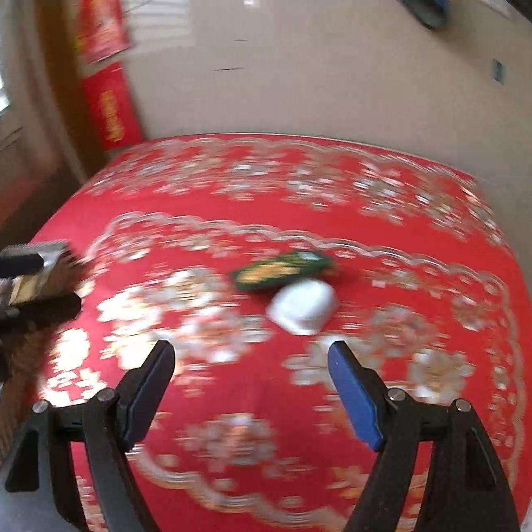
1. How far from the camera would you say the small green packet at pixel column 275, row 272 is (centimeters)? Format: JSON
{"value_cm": 22}
